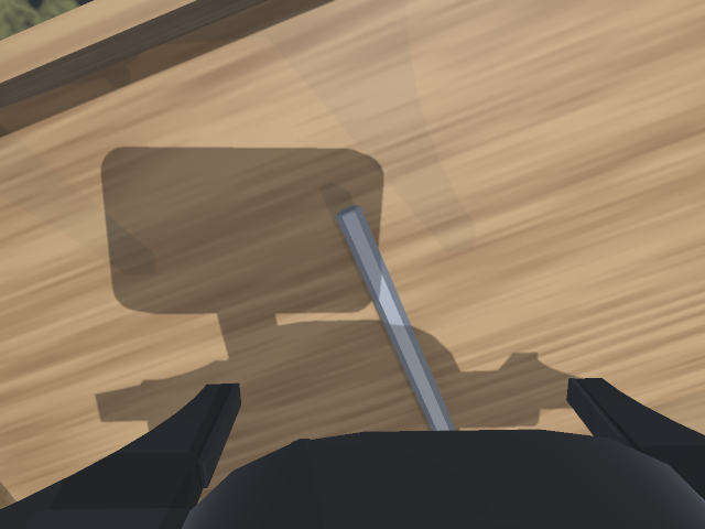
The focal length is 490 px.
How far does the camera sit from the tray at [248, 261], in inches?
5.0 in

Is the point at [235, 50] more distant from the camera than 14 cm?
no

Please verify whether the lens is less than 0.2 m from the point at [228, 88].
yes

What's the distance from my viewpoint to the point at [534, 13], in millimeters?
109 mm

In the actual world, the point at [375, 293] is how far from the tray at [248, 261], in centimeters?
3.4 cm

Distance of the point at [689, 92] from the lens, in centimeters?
11.6 cm

